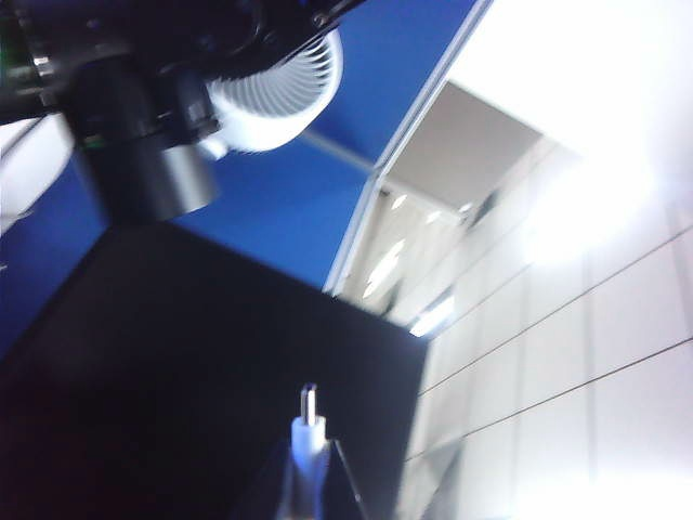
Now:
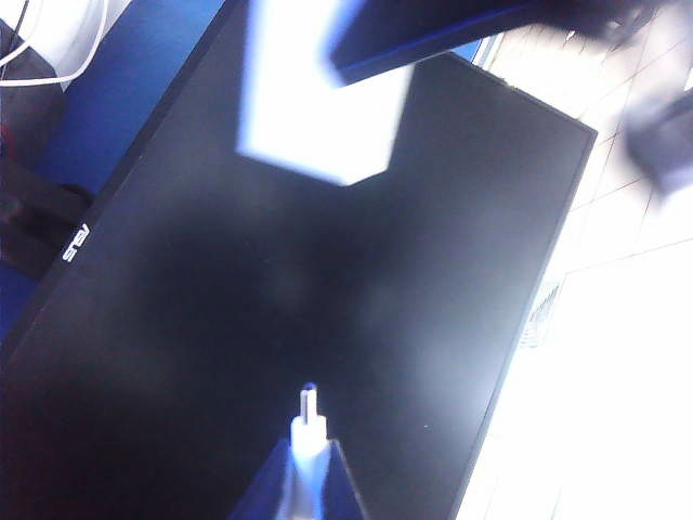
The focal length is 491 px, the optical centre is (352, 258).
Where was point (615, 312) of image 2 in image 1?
[512, 474]
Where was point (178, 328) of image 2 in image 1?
out of view
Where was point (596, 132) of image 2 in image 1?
[430, 339]
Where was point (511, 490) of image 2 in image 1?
out of view
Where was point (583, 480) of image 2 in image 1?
out of view
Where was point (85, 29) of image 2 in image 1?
out of view
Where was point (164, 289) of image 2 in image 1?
out of view
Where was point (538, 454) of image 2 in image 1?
out of view
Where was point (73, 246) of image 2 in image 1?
out of view
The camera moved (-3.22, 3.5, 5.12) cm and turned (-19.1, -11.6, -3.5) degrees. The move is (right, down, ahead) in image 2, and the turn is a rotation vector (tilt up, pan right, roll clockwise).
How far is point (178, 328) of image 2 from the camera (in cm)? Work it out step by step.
Same point in image 1: out of view, so can't triangulate
Depth by eye ≈ 38.5 cm
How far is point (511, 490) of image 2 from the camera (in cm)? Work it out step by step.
Same point in image 1: out of view, so can't triangulate
Depth by eye ≈ 256.5 cm
